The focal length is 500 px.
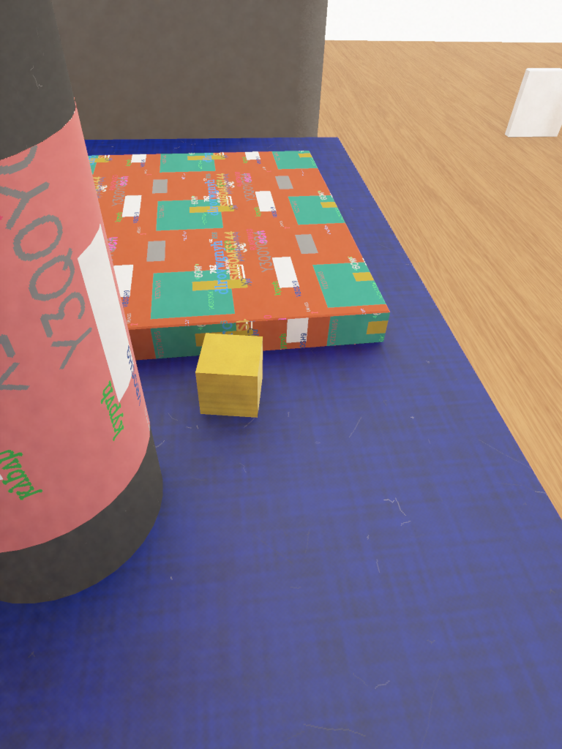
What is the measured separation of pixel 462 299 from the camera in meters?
1.477

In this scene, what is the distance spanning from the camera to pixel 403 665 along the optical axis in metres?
0.175

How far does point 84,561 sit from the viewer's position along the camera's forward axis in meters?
0.178

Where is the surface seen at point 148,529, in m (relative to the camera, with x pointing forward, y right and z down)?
(0.205, -0.055, 0.064)

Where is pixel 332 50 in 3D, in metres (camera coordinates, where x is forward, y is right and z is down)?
(3.799, 0.394, -2.476)

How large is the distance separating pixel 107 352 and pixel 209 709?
0.121 meters

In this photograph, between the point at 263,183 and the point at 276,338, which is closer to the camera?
the point at 276,338

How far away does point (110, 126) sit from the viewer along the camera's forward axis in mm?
668

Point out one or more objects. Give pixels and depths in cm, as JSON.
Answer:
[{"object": "box", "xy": [233, 252], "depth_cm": 32.4}]

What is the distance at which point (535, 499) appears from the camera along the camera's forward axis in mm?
225

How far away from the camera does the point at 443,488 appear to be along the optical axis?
0.747ft

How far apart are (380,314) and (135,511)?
17.1 cm

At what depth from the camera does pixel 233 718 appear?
0.162 m

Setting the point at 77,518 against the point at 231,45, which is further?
the point at 231,45

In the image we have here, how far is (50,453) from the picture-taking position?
5.49 inches

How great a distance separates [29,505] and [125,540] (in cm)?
5.2

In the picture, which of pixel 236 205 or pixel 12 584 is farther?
pixel 236 205

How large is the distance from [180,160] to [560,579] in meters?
0.406
